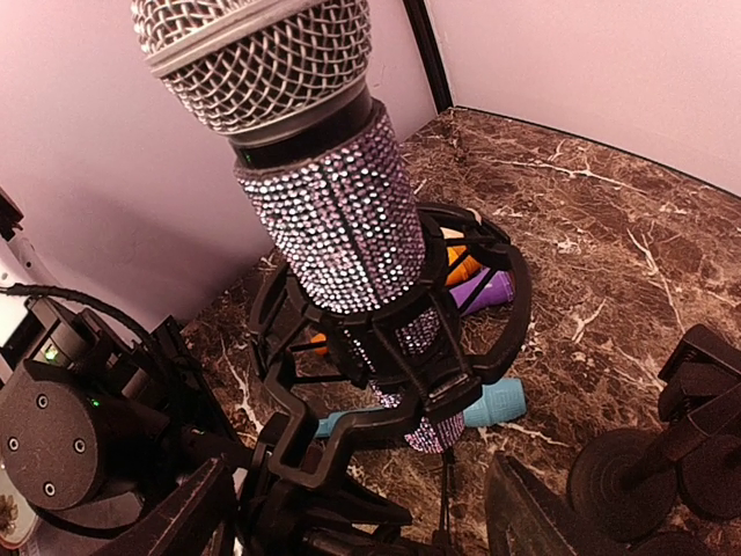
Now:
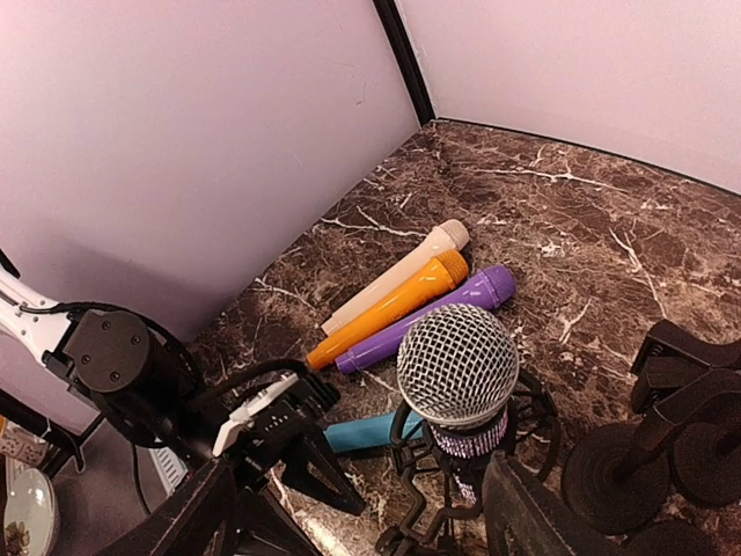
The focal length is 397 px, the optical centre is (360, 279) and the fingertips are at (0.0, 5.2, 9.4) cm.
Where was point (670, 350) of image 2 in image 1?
[704, 356]
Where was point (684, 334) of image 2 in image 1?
[719, 341]
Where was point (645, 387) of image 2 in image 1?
[678, 394]
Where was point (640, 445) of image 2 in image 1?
[665, 454]
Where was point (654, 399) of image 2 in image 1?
[686, 407]
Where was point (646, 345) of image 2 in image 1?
[679, 350]
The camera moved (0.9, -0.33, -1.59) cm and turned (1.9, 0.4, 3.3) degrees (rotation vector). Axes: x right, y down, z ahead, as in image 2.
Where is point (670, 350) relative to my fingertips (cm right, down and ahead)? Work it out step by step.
In image 1: (704, 356)
Lens distortion: too large to triangulate
Estimated depth ≈ 14.2 cm
Right of the camera ≈ 14.3 cm
Down from the camera ≈ 3.3 cm
From the fingertips = (right, down, depth) - fingertips = (14.3, 3.3, 14.2) - (0.0, 5.2, 9.4) = (14.3, -1.9, 4.8) cm
Is that point where the fingertips would close? no
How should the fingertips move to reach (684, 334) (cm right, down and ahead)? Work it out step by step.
In image 1: (719, 341)
Lens distortion: too large to triangulate
Estimated depth ≈ 14.0 cm
Right of the camera ≈ 15.0 cm
Down from the camera ≈ 2.6 cm
From the fingertips = (right, down, depth) - fingertips = (15.0, 2.6, 14.0) - (0.0, 5.2, 9.4) = (15.0, -2.6, 4.6) cm
Is that point where the fingertips would close? no
